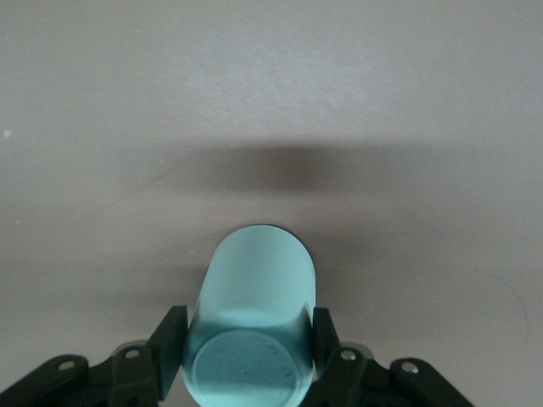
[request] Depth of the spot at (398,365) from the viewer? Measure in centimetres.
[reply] 11 centimetres
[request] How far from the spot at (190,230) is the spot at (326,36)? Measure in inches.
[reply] 5 inches
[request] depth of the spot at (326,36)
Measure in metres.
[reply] 0.18 metres
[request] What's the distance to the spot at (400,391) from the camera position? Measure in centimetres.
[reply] 10 centimetres
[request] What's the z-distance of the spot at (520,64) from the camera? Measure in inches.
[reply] 7 inches
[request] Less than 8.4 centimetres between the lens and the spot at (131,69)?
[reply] no
